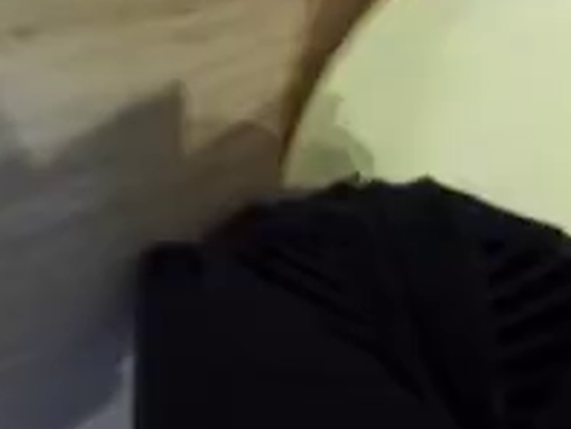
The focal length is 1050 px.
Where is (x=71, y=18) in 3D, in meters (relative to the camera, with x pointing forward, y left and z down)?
(0.132, 0.027, -0.025)

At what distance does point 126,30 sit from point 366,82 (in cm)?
6.8

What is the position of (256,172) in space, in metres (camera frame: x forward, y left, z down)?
(0.195, 0.006, -0.008)

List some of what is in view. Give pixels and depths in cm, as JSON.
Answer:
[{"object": "plate", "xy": [552, 53], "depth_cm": 21.6}]

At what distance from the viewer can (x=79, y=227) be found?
15.1cm

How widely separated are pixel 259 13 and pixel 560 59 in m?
0.073

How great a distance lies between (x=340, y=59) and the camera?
0.639ft

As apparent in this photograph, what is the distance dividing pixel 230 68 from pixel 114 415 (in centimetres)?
6.2

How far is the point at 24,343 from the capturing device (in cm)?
15.0

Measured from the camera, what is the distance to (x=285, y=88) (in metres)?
0.189

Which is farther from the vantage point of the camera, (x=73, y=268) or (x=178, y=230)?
(x=178, y=230)

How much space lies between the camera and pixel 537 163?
0.227 m

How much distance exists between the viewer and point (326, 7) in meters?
0.186

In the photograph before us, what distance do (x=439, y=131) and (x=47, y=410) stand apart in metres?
0.095

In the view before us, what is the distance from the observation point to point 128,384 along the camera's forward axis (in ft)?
0.587

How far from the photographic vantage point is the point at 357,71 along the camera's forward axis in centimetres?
19.8
